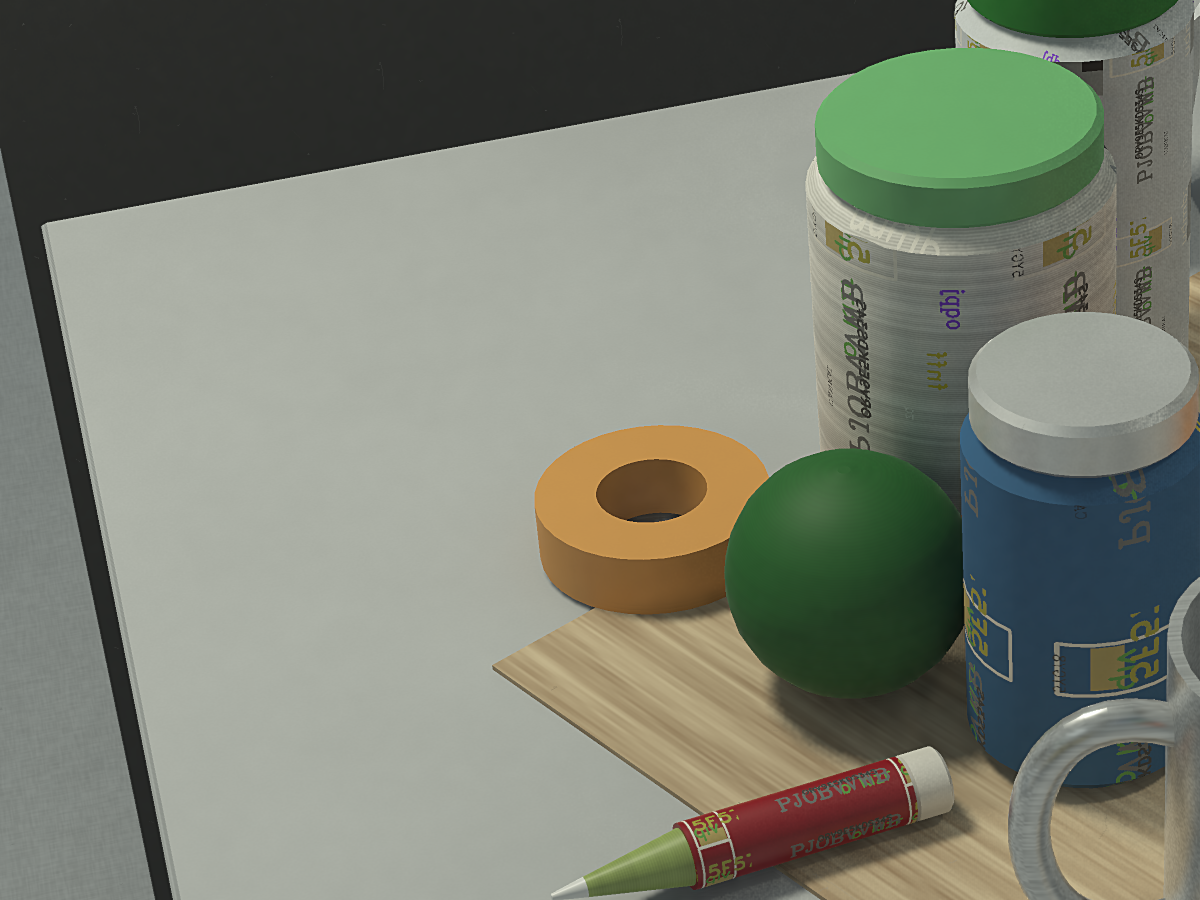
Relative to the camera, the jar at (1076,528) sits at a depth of 81.3 cm.
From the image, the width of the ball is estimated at 6.2 cm.
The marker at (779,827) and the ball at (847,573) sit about 6.9 cm from each other.
